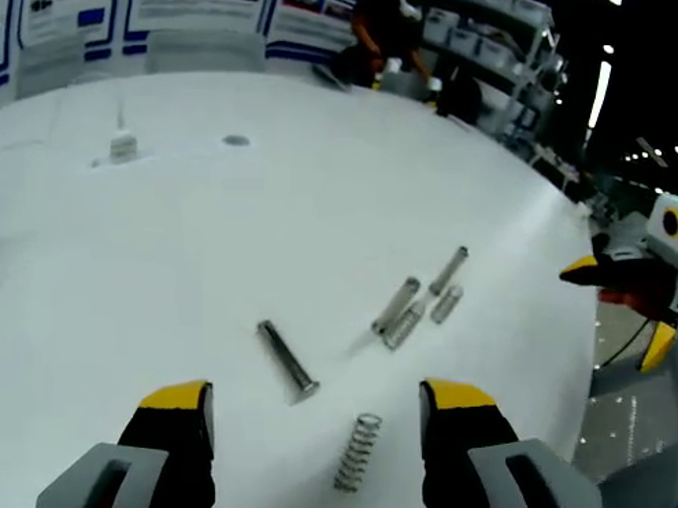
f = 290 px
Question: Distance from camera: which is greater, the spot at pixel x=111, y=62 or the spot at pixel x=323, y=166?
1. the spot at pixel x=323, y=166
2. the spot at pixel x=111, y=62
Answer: 2

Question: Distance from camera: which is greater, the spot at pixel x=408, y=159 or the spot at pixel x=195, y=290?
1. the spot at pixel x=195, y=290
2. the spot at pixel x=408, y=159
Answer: 2

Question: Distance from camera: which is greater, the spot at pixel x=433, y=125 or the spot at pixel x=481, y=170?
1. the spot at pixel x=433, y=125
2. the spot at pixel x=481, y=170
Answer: 1

